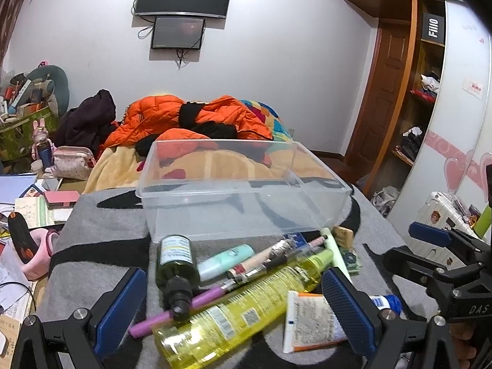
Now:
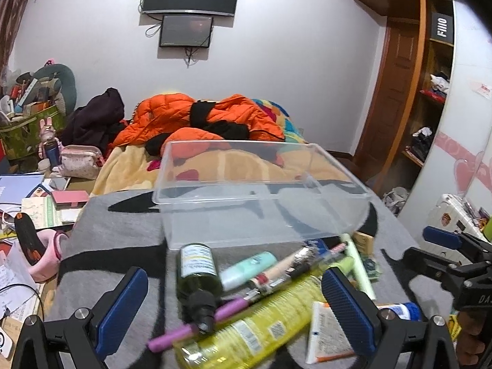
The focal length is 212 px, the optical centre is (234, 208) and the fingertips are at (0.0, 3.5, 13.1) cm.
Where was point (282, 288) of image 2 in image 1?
[258, 278]
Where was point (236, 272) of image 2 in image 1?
[214, 263]
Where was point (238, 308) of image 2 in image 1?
[215, 296]
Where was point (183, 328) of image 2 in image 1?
[162, 314]
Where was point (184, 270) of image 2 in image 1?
[163, 258]
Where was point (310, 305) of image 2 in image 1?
[284, 294]
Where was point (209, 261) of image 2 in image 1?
[187, 251]
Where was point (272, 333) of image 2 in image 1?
[245, 320]
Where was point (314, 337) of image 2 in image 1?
[289, 326]
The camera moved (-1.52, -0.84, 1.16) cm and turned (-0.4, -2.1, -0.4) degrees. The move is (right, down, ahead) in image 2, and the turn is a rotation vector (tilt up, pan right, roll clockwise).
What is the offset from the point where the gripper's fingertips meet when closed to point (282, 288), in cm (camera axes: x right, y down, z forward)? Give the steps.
Match in image 1: (258, 278)
Lens distortion: too large to triangulate
Estimated depth ≈ 18.5 cm
Right of the camera ≈ 4.5 cm
Down from the camera ≈ 7.4 cm
From the fingertips = (right, down, depth) − fingertips = (4.5, 7.4, 18.5) − (0.0, 3.5, 13.1) = (4.5, 3.9, 5.4) cm
If I closed now, would that point be between the fingertips? no
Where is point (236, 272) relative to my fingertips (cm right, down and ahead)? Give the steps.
Match in image 1: (214, 263)
Lens distortion: small
Without the rotation = (214, 263) rotated by (0.4, 2.1, 0.4) degrees = (221, 261)
Disparity in x = 221 − 236 = -15 px
Pixels from centre = 221 − 234 = -13 px
Depth = (focal length × move right − pixels from centre × move ahead) ÷ disparity = (212 × (-1.52) − (-13) × 1.16) ÷ (-15) = (-322.24 − (-15.08)) ÷ (-15) = -307.16 ÷ (-15) = 20.5 cm
Right of the camera = (x − centre x) × depth ÷ focal length = (236 − 234) × 20.5 ÷ 212 = 0.2 cm
Down from the camera = (y − centre y) × depth ÷ focal length = (272 − 208) × 20.5 ÷ 212 = 6.2 cm
From the fingertips = (right, down, depth) − fingertips = (0.2, 6.2, 20.5) − (0.0, 3.5, 13.1) = (0.2, 2.7, 7.4) cm
If I closed now, would that point be between the fingertips? no
